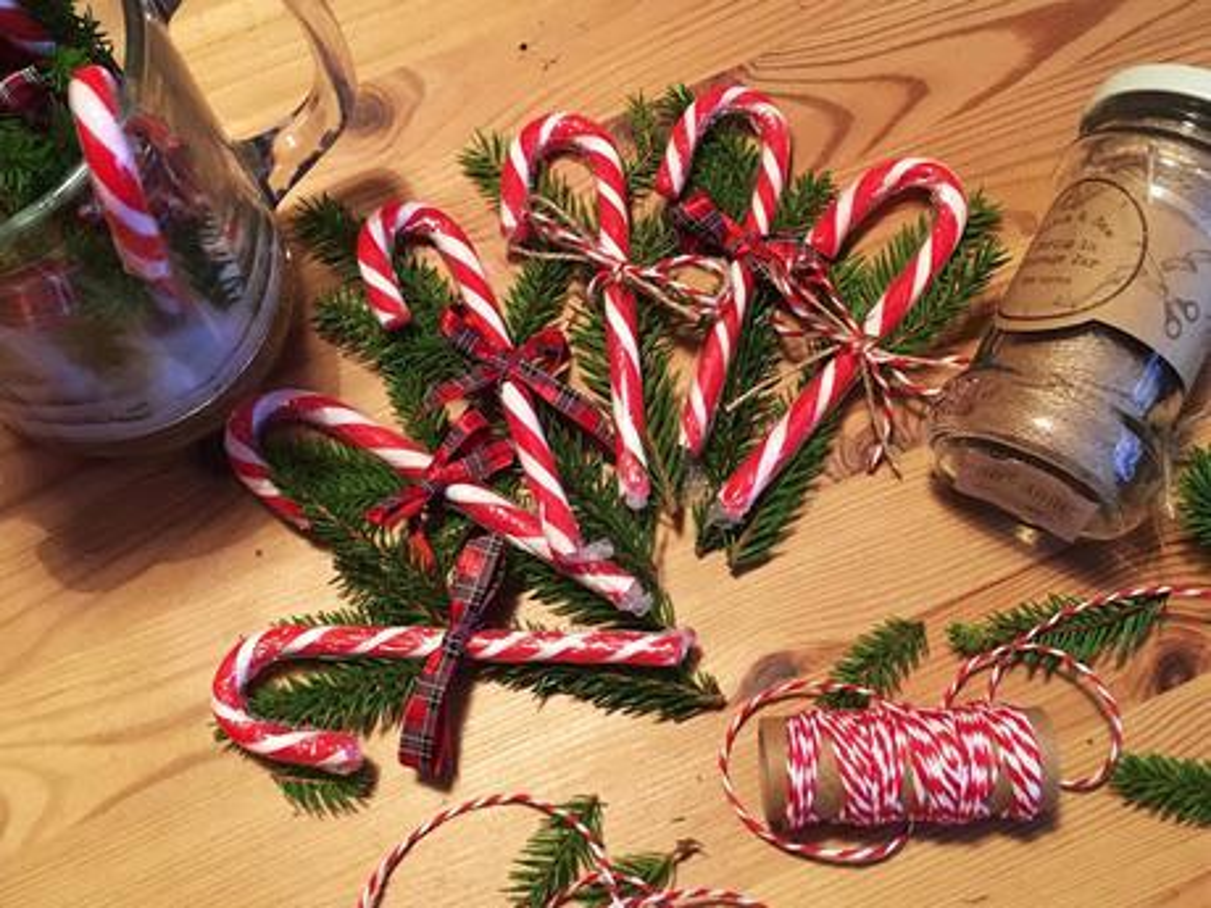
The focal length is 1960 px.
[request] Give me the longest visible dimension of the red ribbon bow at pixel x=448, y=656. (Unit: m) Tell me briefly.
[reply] 0.065 m or so.
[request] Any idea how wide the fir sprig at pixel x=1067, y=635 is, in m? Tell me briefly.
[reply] I'd say 0.017 m.
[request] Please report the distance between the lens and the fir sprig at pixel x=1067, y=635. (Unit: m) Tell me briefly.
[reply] It's about 0.531 m away.
